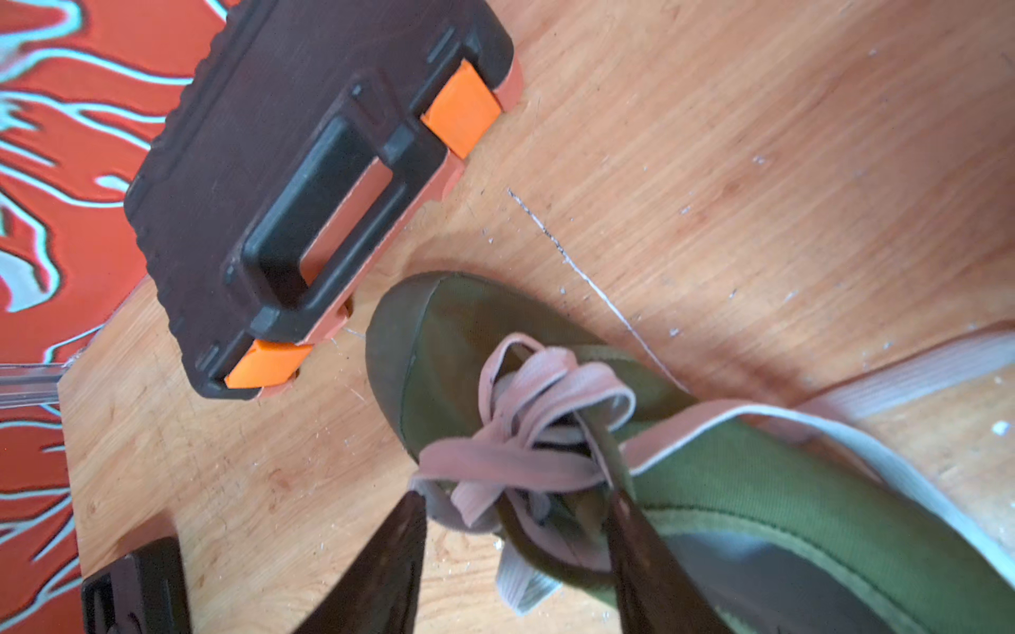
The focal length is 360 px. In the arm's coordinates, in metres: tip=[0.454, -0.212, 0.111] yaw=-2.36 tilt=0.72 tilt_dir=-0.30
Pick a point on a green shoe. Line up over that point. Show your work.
Green shoe: at (914, 577)
Where the gripper would land: (584, 440)
Offset right in the picture ≈ 0.097 m
Offset up in the picture ≈ -0.016 m
Picture right, in the arm's axes = (cos(yaw), sin(yaw)) = (cos(-2.36), sin(-2.36)) = (-0.710, -0.704)
Picture up, in the arm's axes = (-sin(yaw), cos(yaw)) = (0.704, -0.710)
Move = offset right × picture right + offset up × picture up = 0.097 × (-0.710, -0.704) + (-0.016) × (0.704, -0.710) = (-0.080, -0.057) m
New position = tip + move = (0.454, -0.212) + (-0.080, -0.057) = (0.374, -0.269) m
Distance to move = √((-0.080)² + (-0.057)²) = 0.098 m
Lined up to begin with (within 0.02 m)? 0.098 ≥ 0.02, so no
